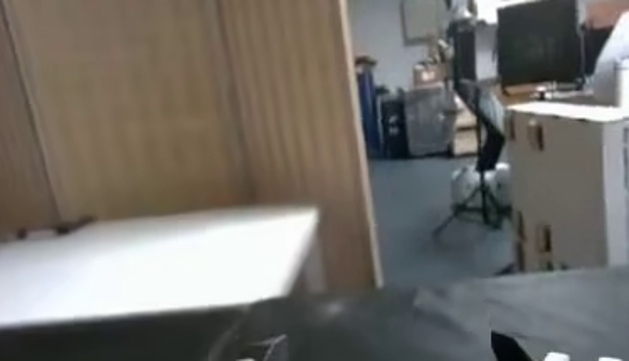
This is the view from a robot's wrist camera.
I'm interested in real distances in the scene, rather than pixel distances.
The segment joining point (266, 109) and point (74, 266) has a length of 0.57 metres.
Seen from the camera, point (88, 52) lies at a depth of 1.42 metres.
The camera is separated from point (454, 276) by 2.76 metres.
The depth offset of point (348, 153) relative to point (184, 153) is -0.35 metres.
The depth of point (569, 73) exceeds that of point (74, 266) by 1.08 metres.
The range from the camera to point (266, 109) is 1.35 metres.
